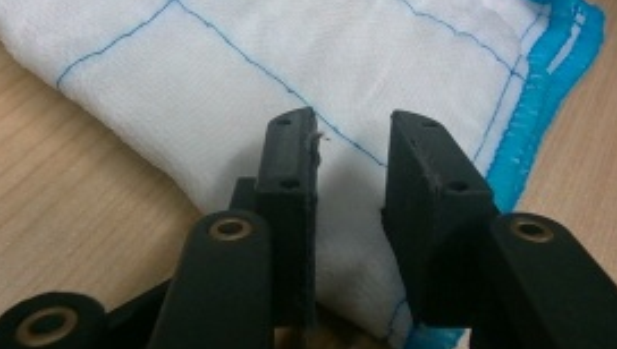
- 3D dist point (x=198, y=146) to point (x=46, y=118) (metres): 0.036
- larger camera distance point (x=198, y=146) or point (x=504, y=10): point (x=504, y=10)
- line length point (x=457, y=282) to point (x=318, y=227) (metres): 0.028
- depth to point (x=545, y=28) (metres): 0.153
- distance camera to point (x=457, y=282) (metres): 0.077
- d(point (x=504, y=10), point (x=545, y=28)) (metres): 0.014
- farther item, point (x=318, y=227) vs point (x=368, y=3): point (x=368, y=3)
